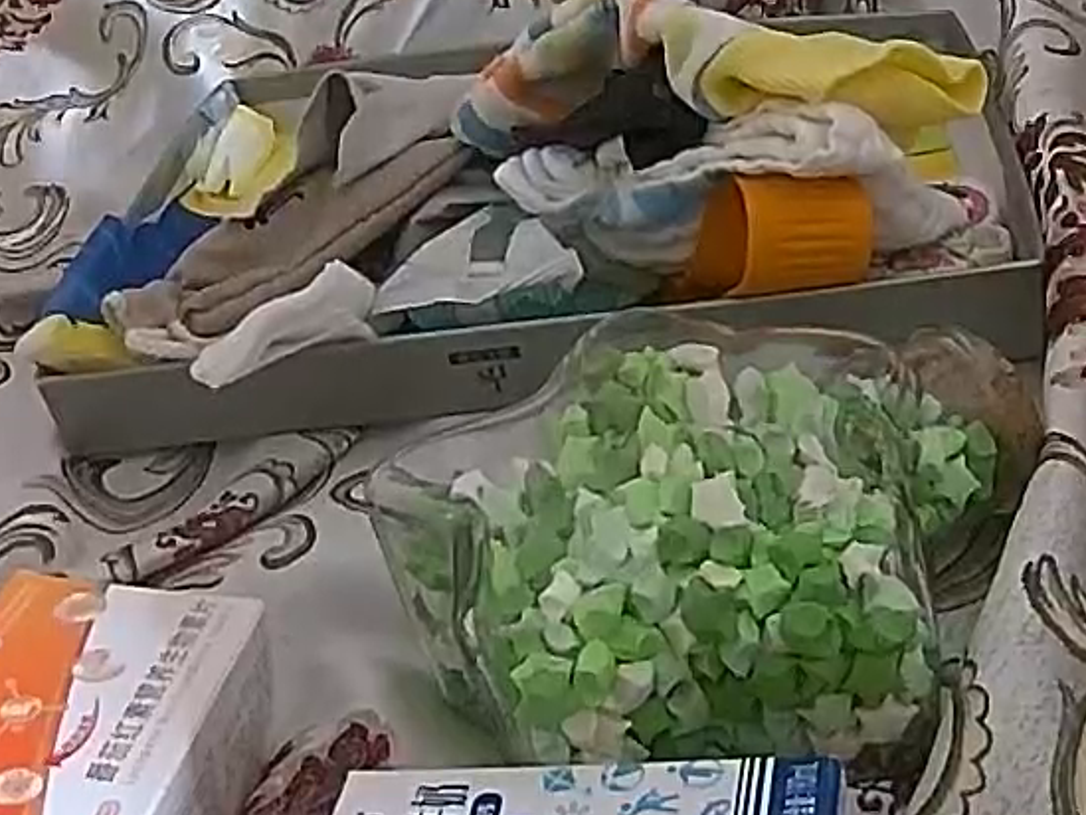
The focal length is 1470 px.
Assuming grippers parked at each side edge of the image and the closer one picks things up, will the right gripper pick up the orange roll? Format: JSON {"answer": "yes"}
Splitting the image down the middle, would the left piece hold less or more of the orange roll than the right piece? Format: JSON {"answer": "less"}
